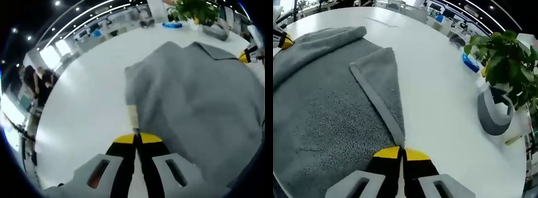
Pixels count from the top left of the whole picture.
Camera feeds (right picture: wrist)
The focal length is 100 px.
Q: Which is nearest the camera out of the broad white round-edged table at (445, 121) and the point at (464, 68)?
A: the broad white round-edged table at (445, 121)
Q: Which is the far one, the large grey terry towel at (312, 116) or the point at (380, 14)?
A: the point at (380, 14)
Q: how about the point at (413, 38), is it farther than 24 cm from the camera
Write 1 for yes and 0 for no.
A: 1
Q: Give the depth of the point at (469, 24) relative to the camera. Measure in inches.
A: 135.4 in
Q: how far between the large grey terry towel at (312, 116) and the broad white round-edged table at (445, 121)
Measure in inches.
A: 8.1 in
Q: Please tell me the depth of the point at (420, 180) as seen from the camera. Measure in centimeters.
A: 5.2 cm
